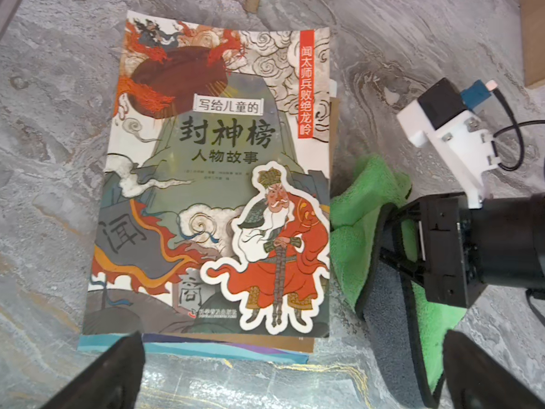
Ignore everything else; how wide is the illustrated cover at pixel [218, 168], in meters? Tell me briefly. The illustrated cover at pixel [218, 168] is roughly 0.17 m across.
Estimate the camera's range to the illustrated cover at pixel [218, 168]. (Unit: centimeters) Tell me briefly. The range from the camera to the illustrated cover at pixel [218, 168] is 24 cm.
